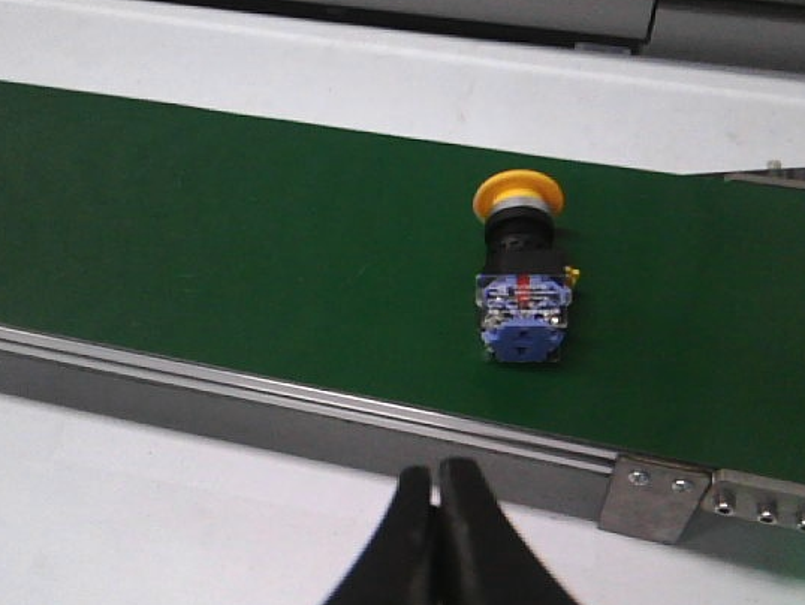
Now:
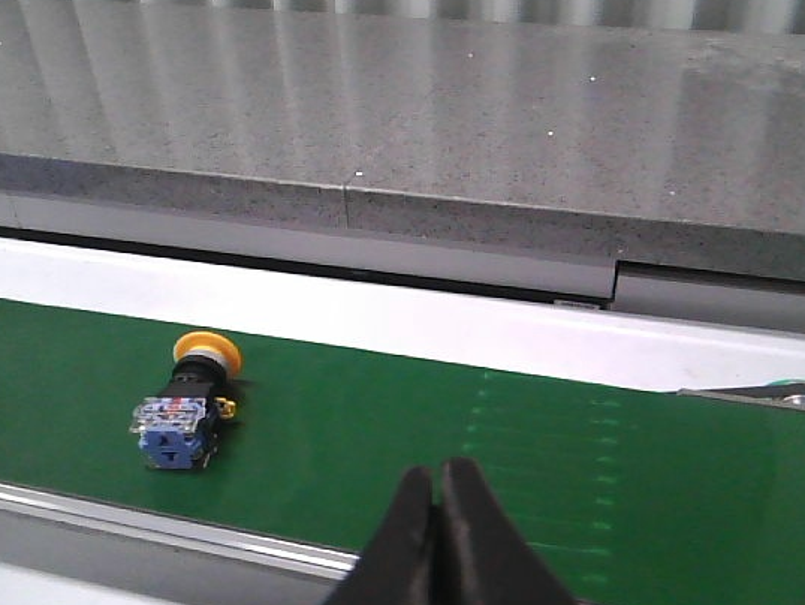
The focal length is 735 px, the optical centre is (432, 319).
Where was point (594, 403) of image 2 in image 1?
[622, 195]
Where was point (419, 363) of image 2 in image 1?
[408, 145]
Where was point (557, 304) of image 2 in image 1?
[578, 49]
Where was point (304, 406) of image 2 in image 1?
[270, 206]
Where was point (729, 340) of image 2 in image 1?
[785, 93]
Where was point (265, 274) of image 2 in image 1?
[221, 17]
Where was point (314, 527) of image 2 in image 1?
[288, 361]
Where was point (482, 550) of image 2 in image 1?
on the gripper
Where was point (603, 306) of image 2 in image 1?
[635, 49]
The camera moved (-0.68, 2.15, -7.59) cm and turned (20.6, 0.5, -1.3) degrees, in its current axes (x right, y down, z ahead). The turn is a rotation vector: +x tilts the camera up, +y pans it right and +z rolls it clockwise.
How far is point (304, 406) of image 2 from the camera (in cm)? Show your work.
In image 1: (270, 206)
Lens distortion: small
Corrected for the turn = (270, 206) rotated by (-20.6, -0.5, 1.3) degrees = (261, 470)
Disparity in y = 470 - 406 = 64 px
Pixels from centre = 470 - 319 = 151 px
Depth = (focal length * move down - pixels from centre * move ahead) / disparity = (735 * 2.15 - 151 * (-7.59)) / 64 = (1580.25 - (-1146.09)) / 64 = 2726.34 / 64 = 42.6 cm
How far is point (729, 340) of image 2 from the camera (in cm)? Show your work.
In image 1: (785, 93)
Lens distortion: small
Corrected for the turn = (785, 93) rotated by (-20.6, -0.5, 1.3) degrees = (765, 372)
Disparity in x = 765 - 729 = 36 px
Pixels from centre = 765 - 432 = 333 px
Depth = (focal length * move right - pixels from centre * move ahead) / disparity = (735 * (-0.68) - 333 * (-7.59)) / 36 = (-499.8 - (-2527.47)) / 36 = 2027.67 / 36 = 56.3 cm
